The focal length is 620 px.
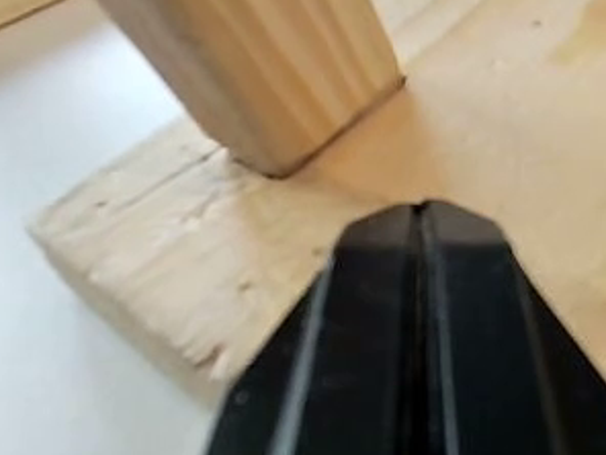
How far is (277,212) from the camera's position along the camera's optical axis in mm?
119

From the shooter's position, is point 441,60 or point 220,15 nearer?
point 220,15

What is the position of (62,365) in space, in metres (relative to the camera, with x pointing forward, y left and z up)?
(0.136, 0.047, -0.028)

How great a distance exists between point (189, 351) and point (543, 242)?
0.198 feet

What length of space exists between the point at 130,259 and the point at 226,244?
0.058 ft

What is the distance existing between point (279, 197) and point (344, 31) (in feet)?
0.12

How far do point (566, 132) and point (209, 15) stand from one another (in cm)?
7.1

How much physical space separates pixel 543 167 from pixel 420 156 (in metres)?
0.02

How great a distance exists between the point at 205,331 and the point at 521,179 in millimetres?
62

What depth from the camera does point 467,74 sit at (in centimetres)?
13.7

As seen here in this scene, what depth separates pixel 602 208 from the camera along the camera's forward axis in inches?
4.07

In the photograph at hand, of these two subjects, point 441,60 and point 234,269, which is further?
point 441,60

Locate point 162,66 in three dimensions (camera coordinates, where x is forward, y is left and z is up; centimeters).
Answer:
(12.1, 2.6, 3.0)

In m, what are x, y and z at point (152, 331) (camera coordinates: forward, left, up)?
(0.111, 0.025, -0.017)

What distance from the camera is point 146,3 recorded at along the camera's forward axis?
10.8cm

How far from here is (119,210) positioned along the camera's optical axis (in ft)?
0.43

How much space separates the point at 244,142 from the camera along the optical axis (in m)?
0.13

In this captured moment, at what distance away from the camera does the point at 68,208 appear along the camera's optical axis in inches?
5.26

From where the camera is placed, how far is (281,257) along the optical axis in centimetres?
11.1

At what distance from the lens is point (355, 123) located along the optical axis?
0.437 ft
